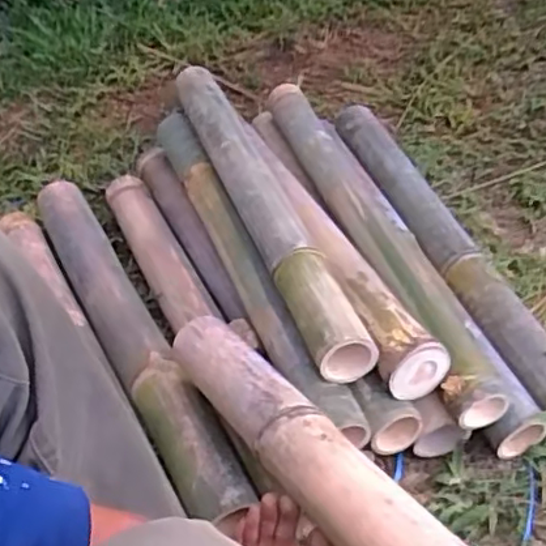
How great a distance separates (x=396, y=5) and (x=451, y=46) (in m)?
0.249

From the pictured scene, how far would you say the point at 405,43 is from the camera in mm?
1522

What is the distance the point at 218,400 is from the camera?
726 mm

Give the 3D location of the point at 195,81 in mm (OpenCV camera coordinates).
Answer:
(-116, -283, 1134)

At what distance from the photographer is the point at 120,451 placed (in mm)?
459

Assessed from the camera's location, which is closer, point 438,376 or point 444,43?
point 438,376

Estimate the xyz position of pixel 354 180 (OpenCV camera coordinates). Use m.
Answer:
(0.109, -0.122, 1.017)

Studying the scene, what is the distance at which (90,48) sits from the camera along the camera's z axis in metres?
1.581

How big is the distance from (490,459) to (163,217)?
55.7cm

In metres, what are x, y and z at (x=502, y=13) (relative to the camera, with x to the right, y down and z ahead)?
(0.469, -0.529, 1.584)

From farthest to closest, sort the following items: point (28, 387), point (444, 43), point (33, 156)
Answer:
point (444, 43), point (33, 156), point (28, 387)

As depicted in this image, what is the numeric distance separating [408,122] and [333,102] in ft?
0.526

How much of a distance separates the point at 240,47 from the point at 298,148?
22.76 inches

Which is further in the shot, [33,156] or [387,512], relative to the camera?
[33,156]

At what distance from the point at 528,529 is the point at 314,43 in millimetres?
1088

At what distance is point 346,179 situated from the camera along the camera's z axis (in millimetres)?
1003

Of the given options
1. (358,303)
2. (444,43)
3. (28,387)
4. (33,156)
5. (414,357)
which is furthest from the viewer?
(444,43)

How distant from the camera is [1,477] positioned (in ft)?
1.103

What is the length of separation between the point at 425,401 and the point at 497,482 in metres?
0.112

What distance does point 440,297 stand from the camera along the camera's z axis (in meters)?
0.869

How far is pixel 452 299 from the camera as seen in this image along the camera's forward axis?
0.889 meters

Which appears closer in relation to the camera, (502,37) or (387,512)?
(387,512)

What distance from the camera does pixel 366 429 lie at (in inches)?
28.65
